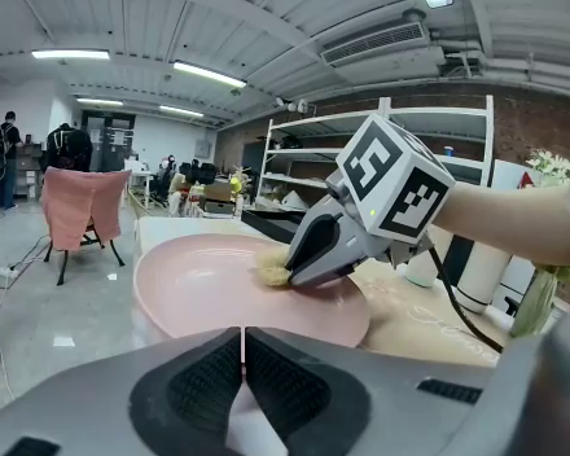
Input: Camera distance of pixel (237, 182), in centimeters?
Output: 124 cm
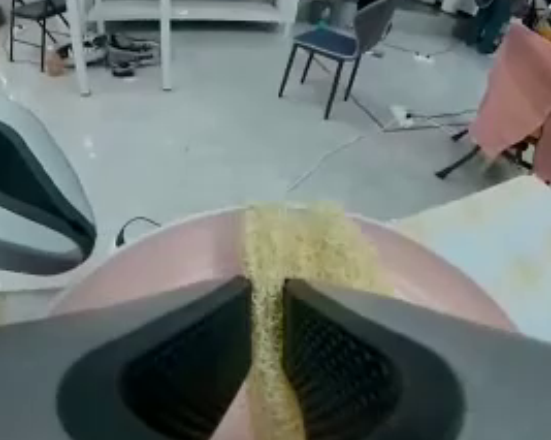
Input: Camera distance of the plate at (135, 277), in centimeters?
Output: 16 cm
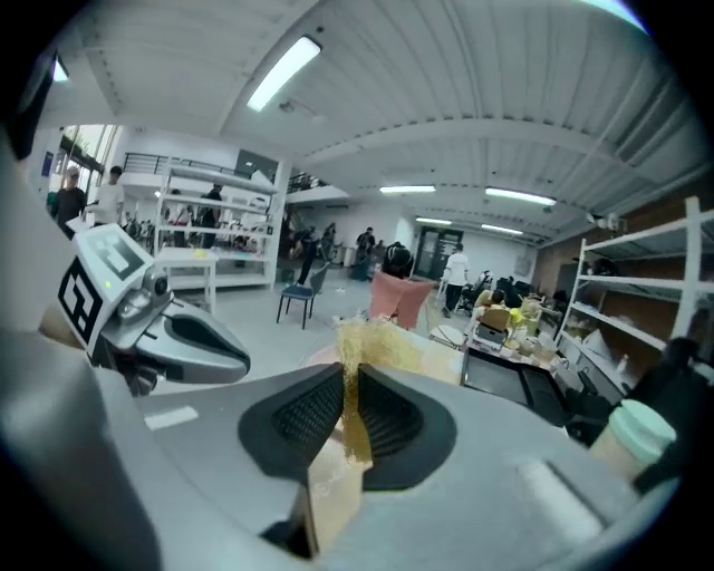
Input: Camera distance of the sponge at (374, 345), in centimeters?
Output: 11 cm
